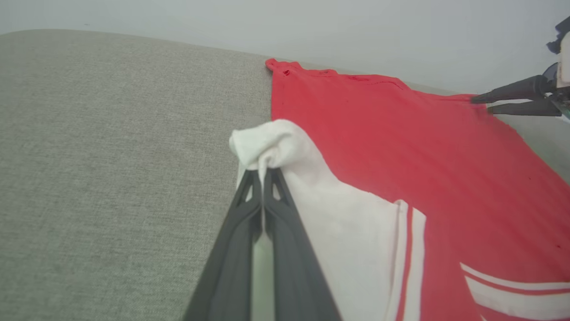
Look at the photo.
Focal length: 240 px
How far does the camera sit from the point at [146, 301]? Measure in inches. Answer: 4.7 inches from the camera.
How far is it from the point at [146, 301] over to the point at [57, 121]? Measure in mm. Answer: They're about 167 millimetres apart.
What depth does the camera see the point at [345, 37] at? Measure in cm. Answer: 51.5 centimetres or so.
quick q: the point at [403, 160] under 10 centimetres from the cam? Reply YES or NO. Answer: NO
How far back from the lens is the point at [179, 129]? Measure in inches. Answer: 7.8 inches, roughly.
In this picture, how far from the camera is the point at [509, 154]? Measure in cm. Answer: It's about 29.1 centimetres away.
